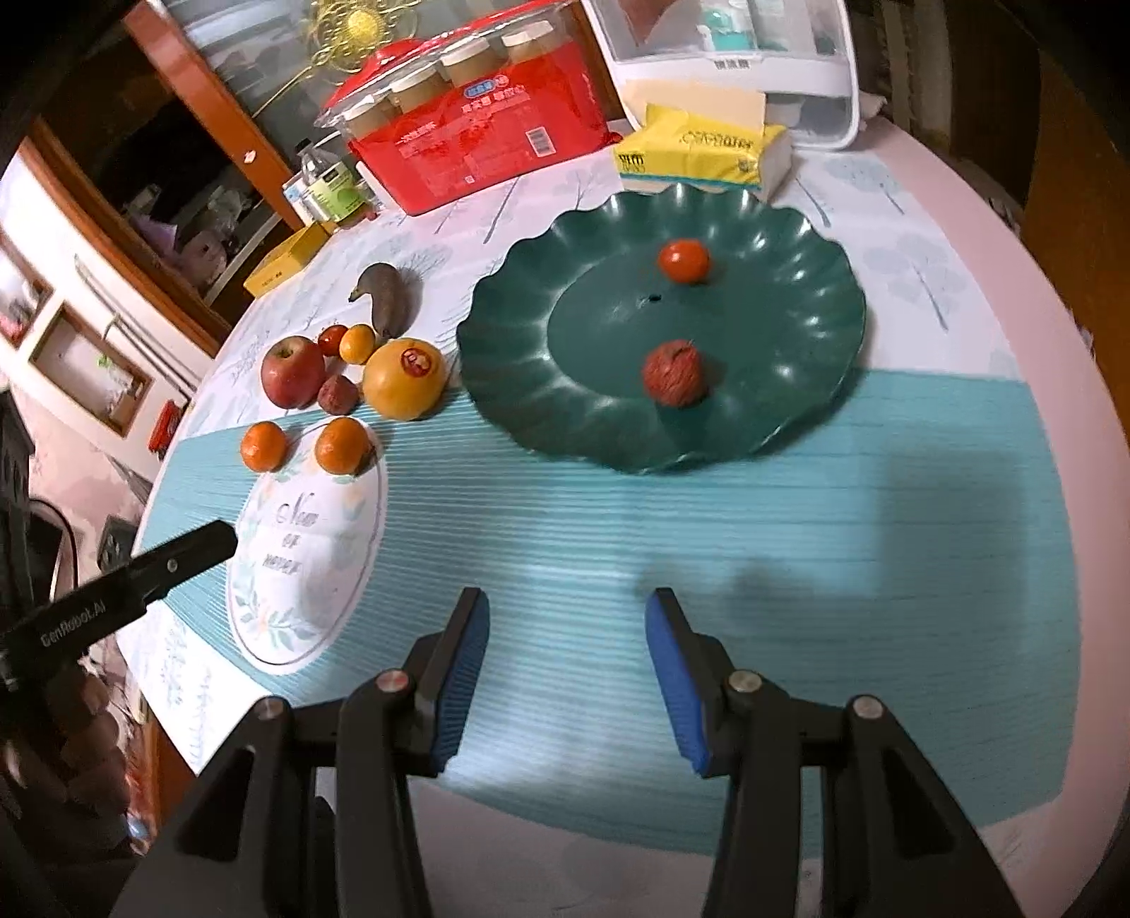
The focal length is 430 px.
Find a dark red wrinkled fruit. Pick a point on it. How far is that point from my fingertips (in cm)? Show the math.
Where the fingertips would meet: at (570, 604), depth ≈ 12.9 cm
Dark red wrinkled fruit: at (672, 368), depth ≈ 18.3 cm
Forward = object depth − fingertip depth = 18.3 − 12.9 = 5.4 cm
Right of the fingertips ≈ 4.6 cm
Down from the fingertips ≈ -8.9 cm
Total distance = √(forward² + right² + down²) = √(5.4² + 4.6² + (-8.9)²) = 11.4 cm
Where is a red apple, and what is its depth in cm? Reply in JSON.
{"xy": [292, 371], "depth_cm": 30.1}
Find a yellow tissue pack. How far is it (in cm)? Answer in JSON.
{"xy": [676, 145], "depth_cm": 25.2}
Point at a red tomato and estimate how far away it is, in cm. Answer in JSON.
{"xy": [684, 259], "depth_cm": 21.8}
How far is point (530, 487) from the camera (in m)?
0.217
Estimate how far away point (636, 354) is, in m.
0.224
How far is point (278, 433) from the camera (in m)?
0.305
